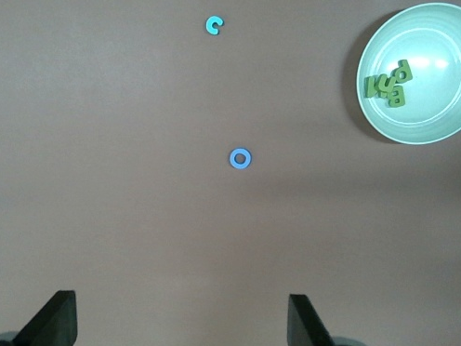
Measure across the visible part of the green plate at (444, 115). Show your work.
True size ≈ 19.7 cm
Edge pixels: (426, 4), (426, 143)
Size in the image = 143 − 4 = 139 px
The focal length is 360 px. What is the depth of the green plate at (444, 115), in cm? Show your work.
Distance from the camera = focal length × true size ÷ size in the image = 360 × 19.7 ÷ 139 = 51.0 cm
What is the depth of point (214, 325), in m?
0.646
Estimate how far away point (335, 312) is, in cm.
63.5
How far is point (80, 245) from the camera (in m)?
0.615
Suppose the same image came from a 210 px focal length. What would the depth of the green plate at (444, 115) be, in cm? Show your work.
Distance from the camera = focal length × true size ÷ size in the image = 210 × 19.7 ÷ 139 = 29.8 cm
